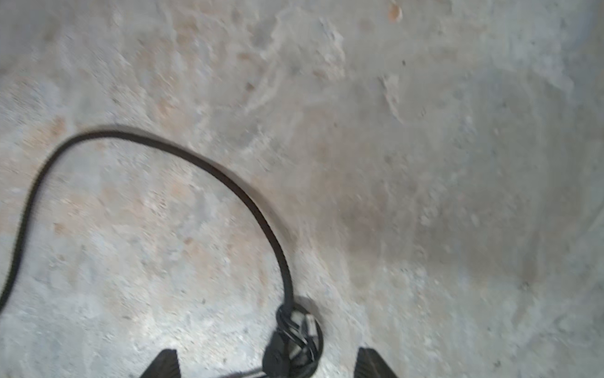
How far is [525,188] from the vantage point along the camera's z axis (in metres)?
0.171

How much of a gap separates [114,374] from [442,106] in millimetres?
245

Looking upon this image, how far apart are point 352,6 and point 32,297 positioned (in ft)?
0.874

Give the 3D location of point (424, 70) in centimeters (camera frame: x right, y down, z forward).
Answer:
(6.3, -5.9, 17.5)

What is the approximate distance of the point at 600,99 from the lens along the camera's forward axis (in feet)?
0.557

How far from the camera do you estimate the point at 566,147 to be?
170 mm

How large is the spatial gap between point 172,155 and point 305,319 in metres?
0.120

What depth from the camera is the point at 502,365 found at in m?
0.171

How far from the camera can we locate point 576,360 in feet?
0.554

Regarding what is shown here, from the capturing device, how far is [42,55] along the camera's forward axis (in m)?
0.191

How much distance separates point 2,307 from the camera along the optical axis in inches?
7.53

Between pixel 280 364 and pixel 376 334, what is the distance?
0.054 m

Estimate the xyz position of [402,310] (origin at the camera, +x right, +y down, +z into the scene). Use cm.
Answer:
(5.2, 6.1, 17.4)

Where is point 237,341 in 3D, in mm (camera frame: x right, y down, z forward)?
(-40, 84, 180)

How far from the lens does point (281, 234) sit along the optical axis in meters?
0.179

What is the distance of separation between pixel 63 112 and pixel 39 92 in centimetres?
2.4

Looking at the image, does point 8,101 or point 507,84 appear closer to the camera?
point 507,84

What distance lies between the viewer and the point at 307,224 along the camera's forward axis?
7.02 inches

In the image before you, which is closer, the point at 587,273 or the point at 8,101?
the point at 587,273

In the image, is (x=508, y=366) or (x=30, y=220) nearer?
(x=508, y=366)

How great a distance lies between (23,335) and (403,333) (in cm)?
24.5
